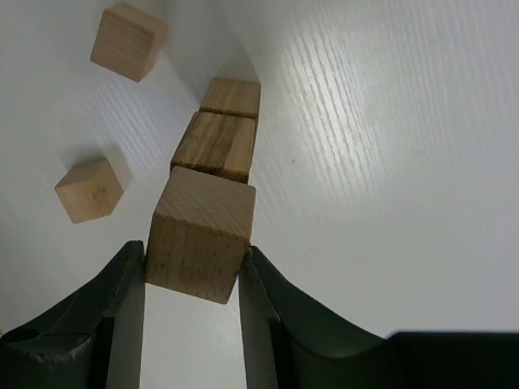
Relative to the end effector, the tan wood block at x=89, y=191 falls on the left.
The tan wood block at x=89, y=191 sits 279 mm from the camera.
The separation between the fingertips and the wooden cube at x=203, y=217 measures 22 mm.
